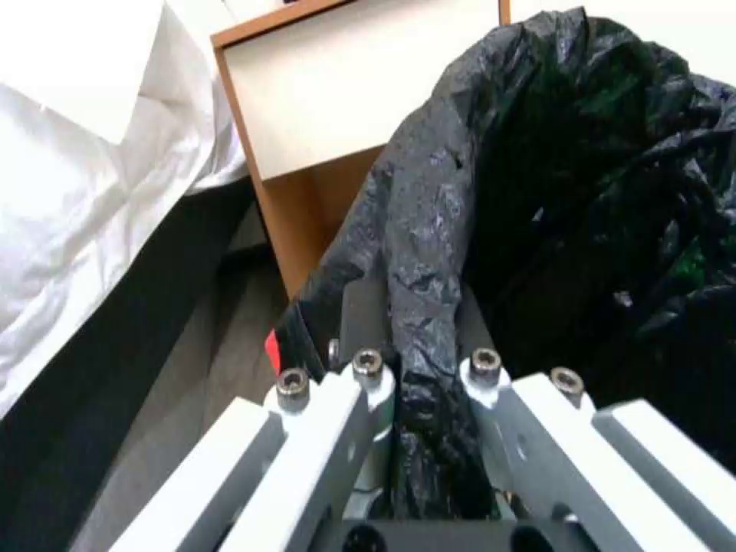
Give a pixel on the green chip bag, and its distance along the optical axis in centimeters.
I'd need a view that shows the green chip bag, and this one doesn't.
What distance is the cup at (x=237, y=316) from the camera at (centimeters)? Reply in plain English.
This photo doesn't show any cup.
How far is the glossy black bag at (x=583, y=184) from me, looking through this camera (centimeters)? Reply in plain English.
Its depth is about 18.1 centimetres.
